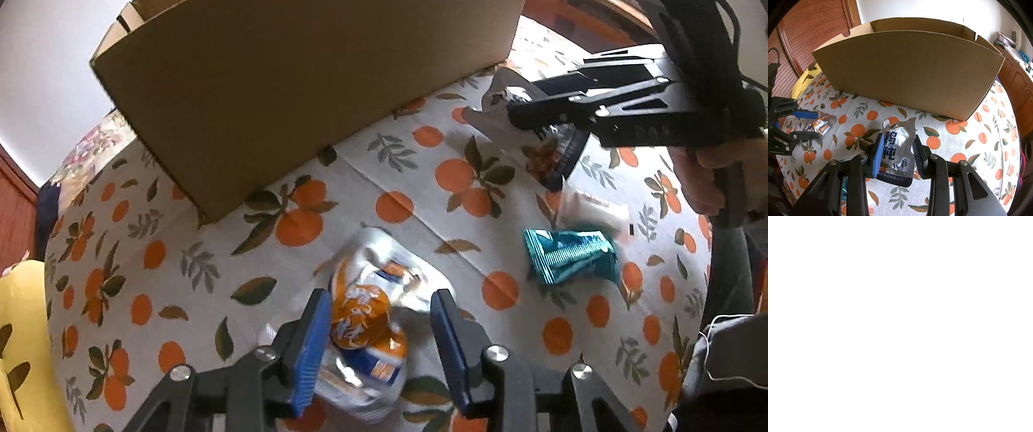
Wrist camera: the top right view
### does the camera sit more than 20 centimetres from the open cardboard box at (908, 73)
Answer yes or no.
no

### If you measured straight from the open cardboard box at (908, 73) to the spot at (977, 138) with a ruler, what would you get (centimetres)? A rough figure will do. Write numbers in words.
fifteen centimetres

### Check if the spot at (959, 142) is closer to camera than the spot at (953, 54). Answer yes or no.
no

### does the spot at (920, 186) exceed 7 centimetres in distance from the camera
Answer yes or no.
yes

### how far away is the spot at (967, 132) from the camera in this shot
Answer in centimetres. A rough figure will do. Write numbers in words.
thirteen centimetres

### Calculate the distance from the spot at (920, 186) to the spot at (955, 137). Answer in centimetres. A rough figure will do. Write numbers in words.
nine centimetres

